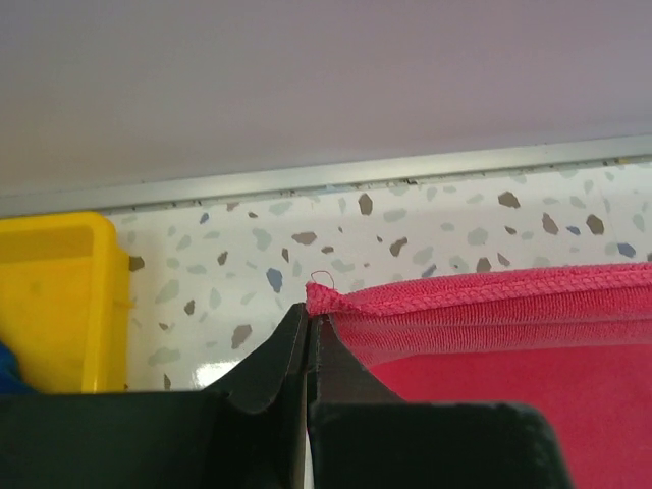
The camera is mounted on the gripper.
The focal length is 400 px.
From the surface at (x=100, y=363) to the surface at (x=382, y=231) it is 9 inches.
The estimated depth of the surface at (x=100, y=363) from the camera is 10 inches.
A string stretched from the surface at (x=251, y=168) to the surface at (x=29, y=114) would measure 7 inches.
